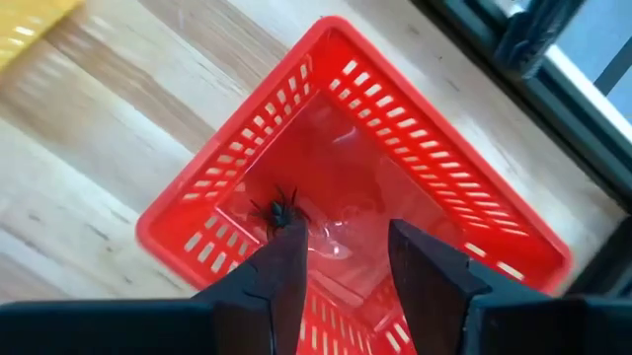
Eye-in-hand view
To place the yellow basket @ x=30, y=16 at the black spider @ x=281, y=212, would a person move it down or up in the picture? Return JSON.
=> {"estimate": "down"}
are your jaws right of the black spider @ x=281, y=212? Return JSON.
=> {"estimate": true}
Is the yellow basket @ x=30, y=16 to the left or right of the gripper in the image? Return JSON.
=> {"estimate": "left"}
